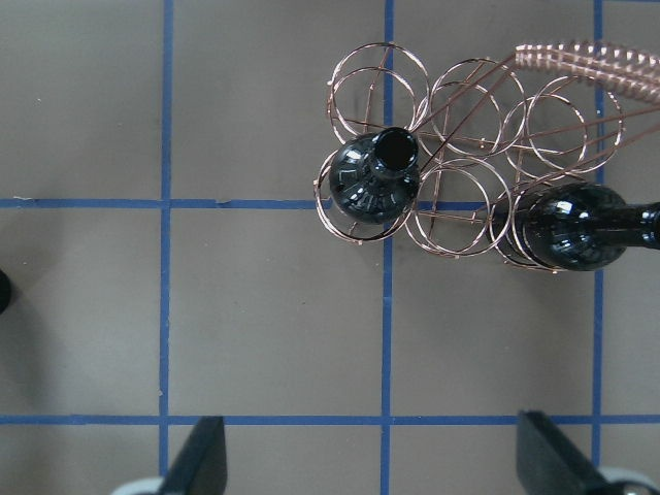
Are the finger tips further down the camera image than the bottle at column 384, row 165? yes
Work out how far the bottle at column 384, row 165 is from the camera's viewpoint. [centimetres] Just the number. 27.4
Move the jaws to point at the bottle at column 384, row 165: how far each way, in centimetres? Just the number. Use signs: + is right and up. (1.7, 9.5)
